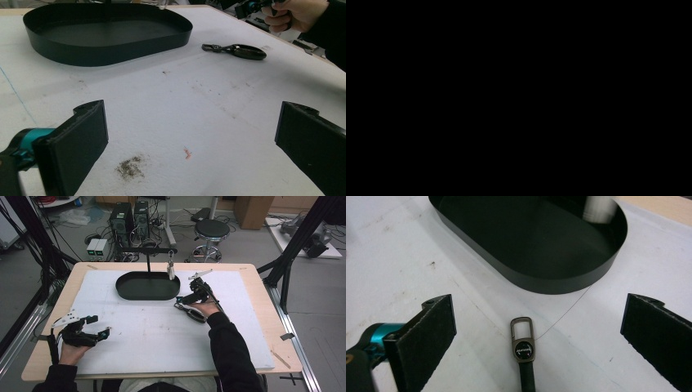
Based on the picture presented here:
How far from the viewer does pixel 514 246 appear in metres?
0.223

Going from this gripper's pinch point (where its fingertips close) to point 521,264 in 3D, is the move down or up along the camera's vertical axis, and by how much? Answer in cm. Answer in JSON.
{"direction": "up", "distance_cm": 4.3}

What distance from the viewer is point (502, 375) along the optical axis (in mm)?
153

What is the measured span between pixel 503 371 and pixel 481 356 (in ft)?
0.081

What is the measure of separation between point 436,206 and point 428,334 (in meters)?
0.267

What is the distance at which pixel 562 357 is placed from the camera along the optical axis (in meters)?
0.155

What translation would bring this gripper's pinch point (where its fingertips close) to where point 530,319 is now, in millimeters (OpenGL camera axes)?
(3, -15, -58)

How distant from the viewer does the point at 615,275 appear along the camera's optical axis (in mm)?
189

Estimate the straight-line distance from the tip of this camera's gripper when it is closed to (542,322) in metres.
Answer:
0.065

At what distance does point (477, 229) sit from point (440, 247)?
0.185 ft

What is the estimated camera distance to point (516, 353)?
0.500 feet

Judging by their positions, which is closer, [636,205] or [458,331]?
[458,331]

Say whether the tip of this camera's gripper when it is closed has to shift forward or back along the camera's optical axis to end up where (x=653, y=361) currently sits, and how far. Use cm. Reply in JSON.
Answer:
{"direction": "back", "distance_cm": 3.8}

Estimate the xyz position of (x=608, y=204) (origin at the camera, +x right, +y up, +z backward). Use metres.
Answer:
(0.104, 0.104, -0.204)

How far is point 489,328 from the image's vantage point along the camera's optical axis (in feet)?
0.576

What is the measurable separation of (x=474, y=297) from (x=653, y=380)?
177 mm

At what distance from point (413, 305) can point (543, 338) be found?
0.482 ft

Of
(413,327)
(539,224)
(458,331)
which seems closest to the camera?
(413,327)

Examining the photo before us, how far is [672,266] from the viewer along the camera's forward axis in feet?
0.609

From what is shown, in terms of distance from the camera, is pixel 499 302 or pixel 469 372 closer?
pixel 469 372

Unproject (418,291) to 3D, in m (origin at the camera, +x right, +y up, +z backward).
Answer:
(-0.118, 0.004, -0.208)

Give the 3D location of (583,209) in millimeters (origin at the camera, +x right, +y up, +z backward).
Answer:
(87, 114, -237)

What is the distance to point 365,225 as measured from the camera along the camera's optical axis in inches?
11.43

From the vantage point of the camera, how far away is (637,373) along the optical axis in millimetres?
142

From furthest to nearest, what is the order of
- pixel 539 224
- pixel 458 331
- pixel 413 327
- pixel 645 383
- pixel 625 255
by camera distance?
1. pixel 539 224
2. pixel 625 255
3. pixel 458 331
4. pixel 645 383
5. pixel 413 327

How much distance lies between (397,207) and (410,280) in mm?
177

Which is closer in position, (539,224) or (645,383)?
(645,383)
